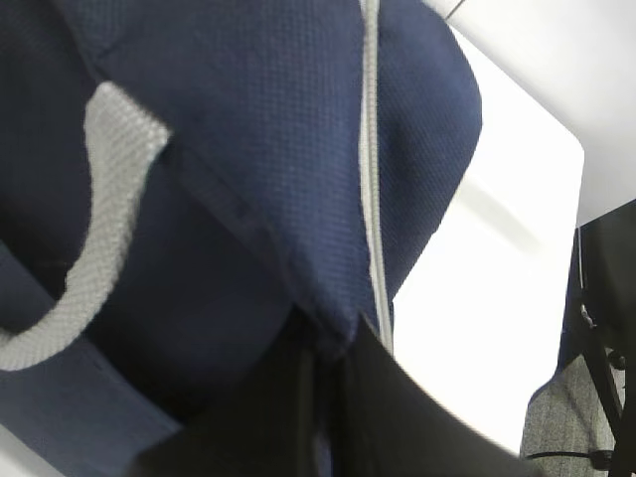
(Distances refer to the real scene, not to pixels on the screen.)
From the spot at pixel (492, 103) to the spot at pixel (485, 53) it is 4.8 inches.
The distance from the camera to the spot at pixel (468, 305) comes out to 16.8 inches.
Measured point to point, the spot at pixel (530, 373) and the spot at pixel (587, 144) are 18.0 inches apart.
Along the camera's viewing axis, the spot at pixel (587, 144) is 29.1 inches out.
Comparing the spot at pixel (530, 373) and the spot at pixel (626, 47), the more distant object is the spot at pixel (626, 47).
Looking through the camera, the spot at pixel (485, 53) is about 27.7 inches away.
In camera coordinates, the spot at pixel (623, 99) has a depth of 26.6 inches.
